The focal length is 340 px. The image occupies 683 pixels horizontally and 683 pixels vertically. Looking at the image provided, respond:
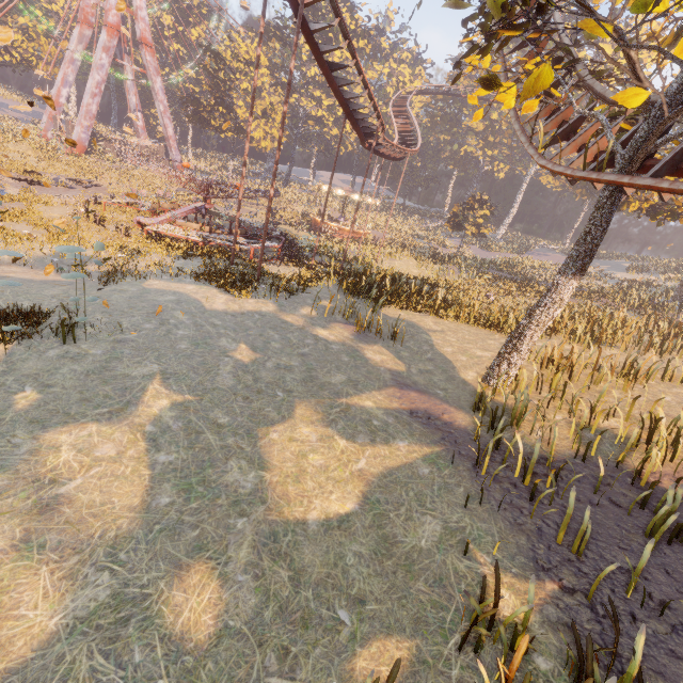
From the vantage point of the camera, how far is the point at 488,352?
1424cm

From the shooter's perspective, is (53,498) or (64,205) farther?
(64,205)

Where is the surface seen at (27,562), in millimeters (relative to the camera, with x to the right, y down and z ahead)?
(-3901, 2748, 4238)

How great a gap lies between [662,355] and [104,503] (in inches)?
811

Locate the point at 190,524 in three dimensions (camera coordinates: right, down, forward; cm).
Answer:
(-229, 278, 518)

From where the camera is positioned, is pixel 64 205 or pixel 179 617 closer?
pixel 179 617

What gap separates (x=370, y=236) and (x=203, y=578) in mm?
45671

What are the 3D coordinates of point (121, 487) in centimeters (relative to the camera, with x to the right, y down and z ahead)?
(-350, 231, 542)

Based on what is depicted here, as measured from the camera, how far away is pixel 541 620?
480 centimetres

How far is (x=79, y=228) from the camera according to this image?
18.4 meters

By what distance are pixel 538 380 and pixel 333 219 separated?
3981 centimetres

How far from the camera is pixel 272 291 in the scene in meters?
15.4

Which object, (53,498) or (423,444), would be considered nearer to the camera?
(53,498)

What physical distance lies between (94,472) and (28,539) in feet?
3.83

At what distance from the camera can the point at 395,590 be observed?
16.4 feet

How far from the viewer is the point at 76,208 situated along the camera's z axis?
71.6 feet

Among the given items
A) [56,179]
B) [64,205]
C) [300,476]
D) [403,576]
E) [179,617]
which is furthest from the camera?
[56,179]

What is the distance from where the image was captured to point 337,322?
14.5 meters

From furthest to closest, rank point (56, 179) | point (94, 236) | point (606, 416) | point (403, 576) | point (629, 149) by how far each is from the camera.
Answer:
point (56, 179)
point (94, 236)
point (606, 416)
point (629, 149)
point (403, 576)

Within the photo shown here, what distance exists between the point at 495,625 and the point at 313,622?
8.31 feet

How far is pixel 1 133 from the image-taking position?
3619 cm

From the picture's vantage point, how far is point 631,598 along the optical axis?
16.5ft

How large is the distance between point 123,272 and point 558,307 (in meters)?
15.0
